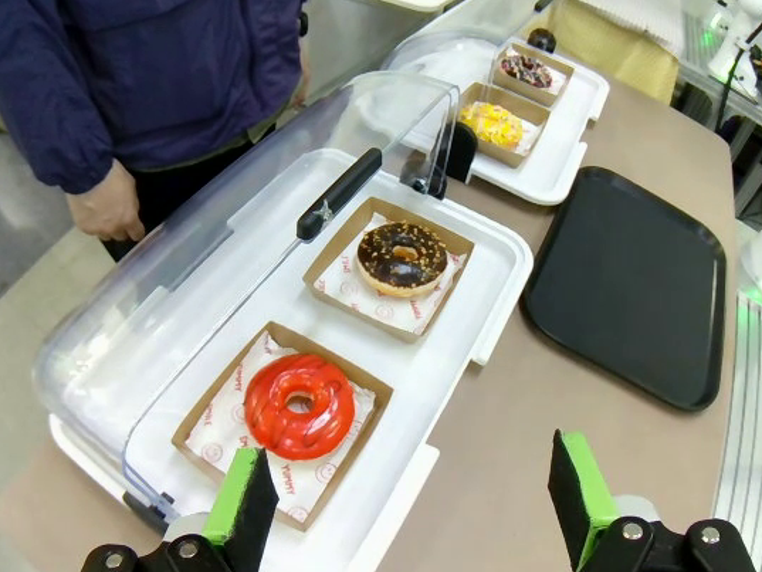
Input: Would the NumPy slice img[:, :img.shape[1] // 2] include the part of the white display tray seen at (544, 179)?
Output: No
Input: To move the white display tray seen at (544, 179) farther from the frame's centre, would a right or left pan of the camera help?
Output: Left
